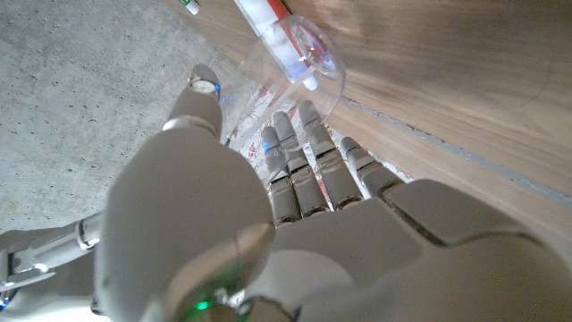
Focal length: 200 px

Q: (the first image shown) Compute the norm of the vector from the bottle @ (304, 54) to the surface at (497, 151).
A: 16.1 cm
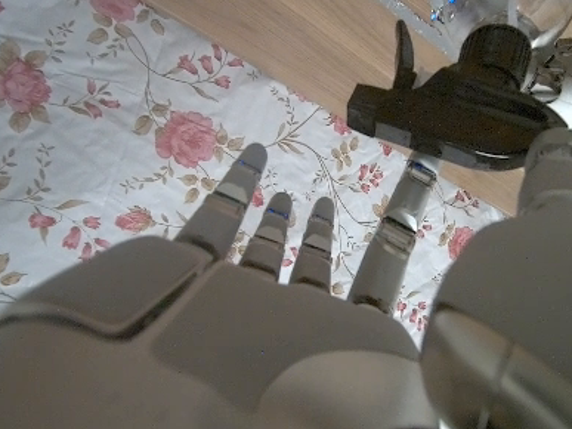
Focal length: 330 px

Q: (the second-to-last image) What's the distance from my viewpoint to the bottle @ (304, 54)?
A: 11.9 cm
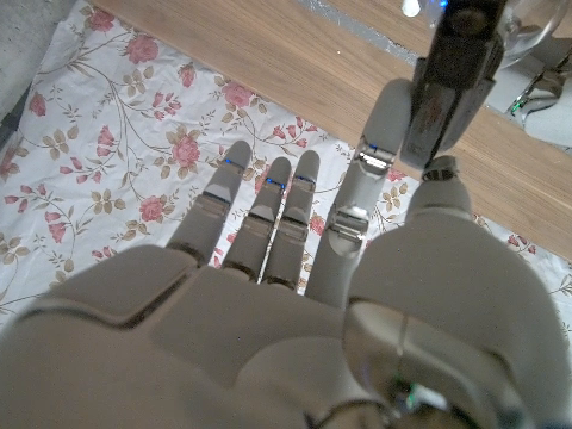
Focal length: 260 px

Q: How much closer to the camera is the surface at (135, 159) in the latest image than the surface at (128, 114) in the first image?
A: 10.9 cm
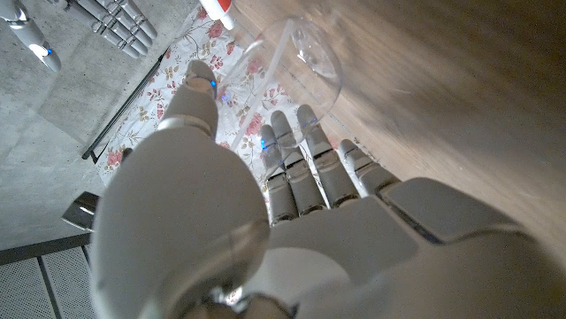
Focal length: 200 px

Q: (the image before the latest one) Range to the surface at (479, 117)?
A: 33.7 cm
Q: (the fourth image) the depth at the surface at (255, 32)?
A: 31.0 cm
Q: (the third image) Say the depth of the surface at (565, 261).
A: 57.2 cm
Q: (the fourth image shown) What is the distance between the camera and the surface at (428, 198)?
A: 6.5 cm
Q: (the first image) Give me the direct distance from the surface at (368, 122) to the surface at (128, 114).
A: 74.9 cm
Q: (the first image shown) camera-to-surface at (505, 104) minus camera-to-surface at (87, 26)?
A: -41.5 cm
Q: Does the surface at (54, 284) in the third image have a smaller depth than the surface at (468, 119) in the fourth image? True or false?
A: False
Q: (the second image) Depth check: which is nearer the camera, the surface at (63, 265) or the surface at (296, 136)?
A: The surface at (63, 265)
